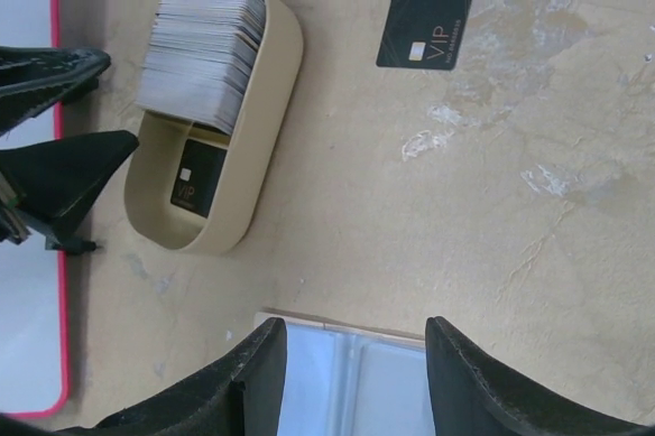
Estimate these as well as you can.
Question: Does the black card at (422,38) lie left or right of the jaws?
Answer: right

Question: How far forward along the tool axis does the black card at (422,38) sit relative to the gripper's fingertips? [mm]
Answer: 212

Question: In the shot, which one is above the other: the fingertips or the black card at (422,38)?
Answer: the black card at (422,38)

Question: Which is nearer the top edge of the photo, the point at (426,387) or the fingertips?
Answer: the fingertips

